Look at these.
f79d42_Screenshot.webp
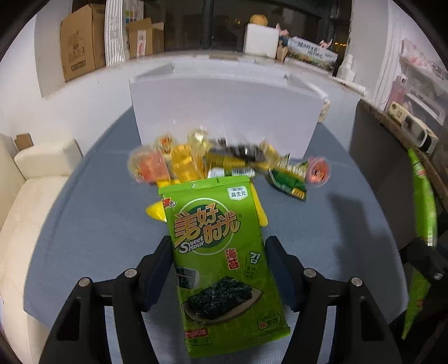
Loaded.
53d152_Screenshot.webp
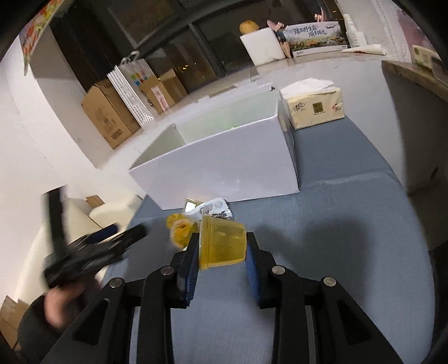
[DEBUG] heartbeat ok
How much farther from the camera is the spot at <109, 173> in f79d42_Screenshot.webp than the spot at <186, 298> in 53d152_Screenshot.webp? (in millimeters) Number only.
159
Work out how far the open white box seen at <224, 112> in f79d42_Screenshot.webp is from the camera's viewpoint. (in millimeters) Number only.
222
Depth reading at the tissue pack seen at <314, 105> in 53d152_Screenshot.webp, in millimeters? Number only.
293
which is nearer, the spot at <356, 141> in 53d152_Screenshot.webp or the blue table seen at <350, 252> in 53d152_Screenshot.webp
blue table seen at <350, 252> in 53d152_Screenshot.webp
